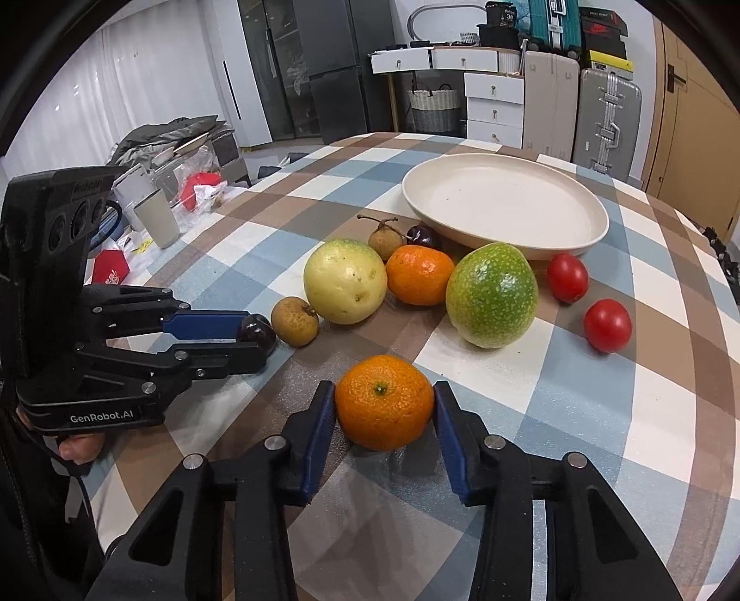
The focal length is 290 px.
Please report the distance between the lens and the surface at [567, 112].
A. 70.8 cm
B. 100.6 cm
B
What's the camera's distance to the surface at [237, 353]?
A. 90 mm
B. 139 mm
B
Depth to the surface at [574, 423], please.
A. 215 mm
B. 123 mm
B
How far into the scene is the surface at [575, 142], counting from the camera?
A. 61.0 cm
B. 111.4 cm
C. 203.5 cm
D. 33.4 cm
B
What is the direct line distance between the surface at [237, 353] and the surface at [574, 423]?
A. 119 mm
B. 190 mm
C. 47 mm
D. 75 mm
B
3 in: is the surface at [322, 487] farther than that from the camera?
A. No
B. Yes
B
